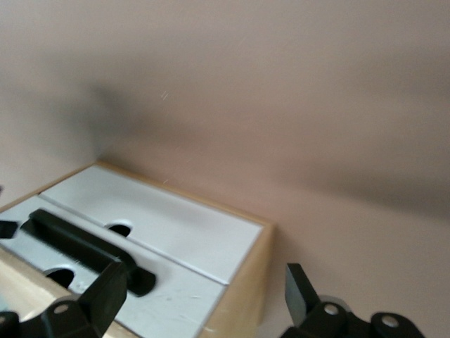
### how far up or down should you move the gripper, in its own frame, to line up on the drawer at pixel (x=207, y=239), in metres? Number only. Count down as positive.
0.038

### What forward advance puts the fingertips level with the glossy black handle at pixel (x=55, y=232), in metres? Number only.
0.148

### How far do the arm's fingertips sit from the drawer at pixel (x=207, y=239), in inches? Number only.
6.0

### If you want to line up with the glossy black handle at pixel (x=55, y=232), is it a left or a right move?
left

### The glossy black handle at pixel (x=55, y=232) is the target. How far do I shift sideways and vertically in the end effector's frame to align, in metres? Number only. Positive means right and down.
[-0.187, 0.029]

